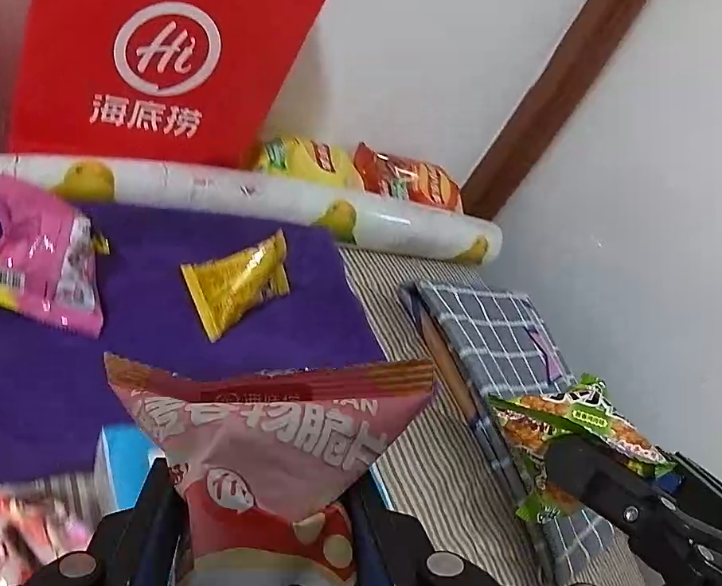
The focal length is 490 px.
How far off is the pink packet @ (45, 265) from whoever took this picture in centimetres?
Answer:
Looking through the camera, the pink packet @ (45, 265) is about 25.9 cm away.
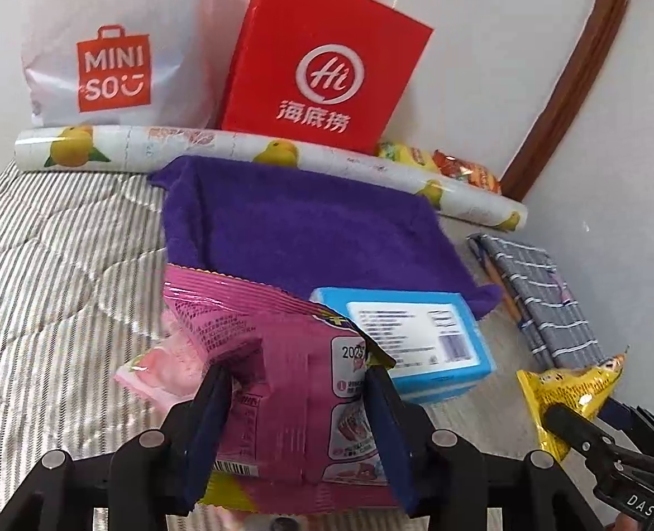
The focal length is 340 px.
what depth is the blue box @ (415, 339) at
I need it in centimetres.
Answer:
The range from the camera to the blue box @ (415, 339) is 25.2 cm.
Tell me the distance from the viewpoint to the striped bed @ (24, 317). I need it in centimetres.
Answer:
Judging by eye, the striped bed @ (24, 317) is 19.0 cm from the camera.
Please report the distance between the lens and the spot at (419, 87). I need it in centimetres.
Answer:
The camera is separated from the spot at (419, 87) by 55.5 cm.
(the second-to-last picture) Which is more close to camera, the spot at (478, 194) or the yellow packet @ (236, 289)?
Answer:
From the camera's viewpoint, the closer of the spot at (478, 194) and the yellow packet @ (236, 289) is the yellow packet @ (236, 289).
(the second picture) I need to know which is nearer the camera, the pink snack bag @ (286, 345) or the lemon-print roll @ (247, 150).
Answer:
The pink snack bag @ (286, 345) and the lemon-print roll @ (247, 150) differ in depth, and the closer of them is the pink snack bag.
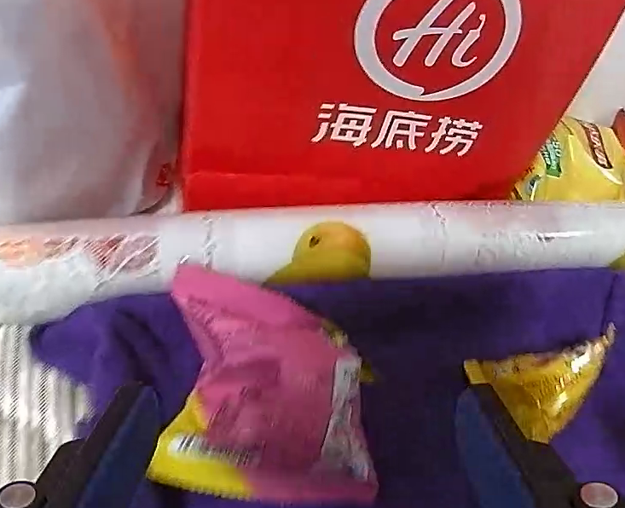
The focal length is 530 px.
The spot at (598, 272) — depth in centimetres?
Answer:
From where the picture was taken, the spot at (598, 272) is about 32.4 cm away.
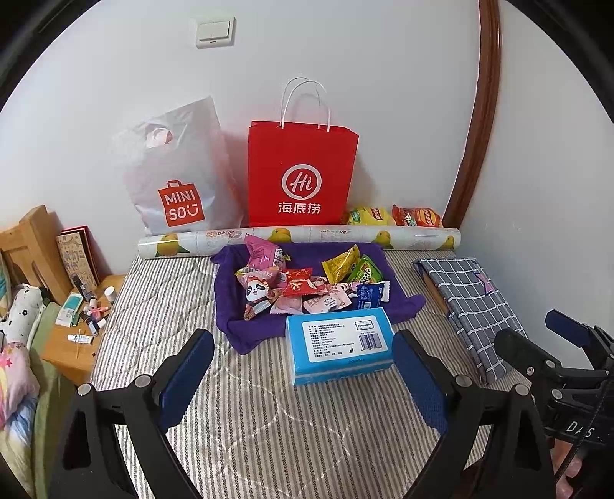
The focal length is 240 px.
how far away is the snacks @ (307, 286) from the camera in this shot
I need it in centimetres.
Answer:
The snacks @ (307, 286) are at a depth of 39.3 cm.
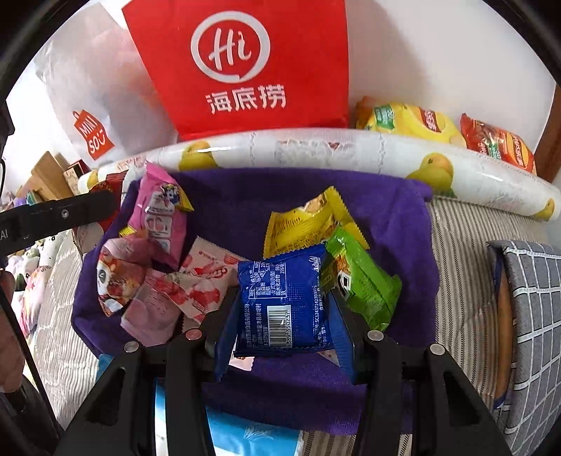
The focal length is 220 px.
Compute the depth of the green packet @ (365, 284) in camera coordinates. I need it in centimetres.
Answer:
Measured from the camera, the green packet @ (365, 284) is 11.5 cm away.
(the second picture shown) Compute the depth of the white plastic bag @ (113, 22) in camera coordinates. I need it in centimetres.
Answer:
The z-distance from the camera to the white plastic bag @ (113, 22) is 23.1 cm.
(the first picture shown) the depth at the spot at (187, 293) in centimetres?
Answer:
The range from the camera to the spot at (187, 293) is 36.8 cm.
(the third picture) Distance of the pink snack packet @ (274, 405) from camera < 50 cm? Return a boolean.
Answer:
true
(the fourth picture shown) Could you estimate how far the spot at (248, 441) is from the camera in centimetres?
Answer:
The distance from the camera to the spot at (248, 441) is 23.6 cm.
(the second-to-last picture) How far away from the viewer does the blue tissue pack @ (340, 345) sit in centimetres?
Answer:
From where the picture was taken, the blue tissue pack @ (340, 345) is about 30.2 cm away.
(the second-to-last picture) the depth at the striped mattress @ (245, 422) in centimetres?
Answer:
The striped mattress @ (245, 422) has a depth from the camera of 25.6 cm.
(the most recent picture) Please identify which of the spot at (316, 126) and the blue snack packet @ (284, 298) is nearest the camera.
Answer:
Between the spot at (316, 126) and the blue snack packet @ (284, 298), the one that comes first in depth is the blue snack packet @ (284, 298).
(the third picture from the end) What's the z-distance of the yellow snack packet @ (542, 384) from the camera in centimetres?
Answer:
Judging by eye, the yellow snack packet @ (542, 384) is 25.2 cm from the camera.
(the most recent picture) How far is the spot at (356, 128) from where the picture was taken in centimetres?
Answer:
The camera depth at the spot at (356, 128) is 23.9 cm.
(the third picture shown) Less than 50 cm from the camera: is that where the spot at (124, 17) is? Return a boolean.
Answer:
true
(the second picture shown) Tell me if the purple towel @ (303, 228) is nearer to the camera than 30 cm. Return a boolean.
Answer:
false
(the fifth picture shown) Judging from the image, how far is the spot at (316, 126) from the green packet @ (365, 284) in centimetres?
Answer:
Measured in 3D, the distance from the spot at (316, 126) to the green packet @ (365, 284) is 17.8 cm.
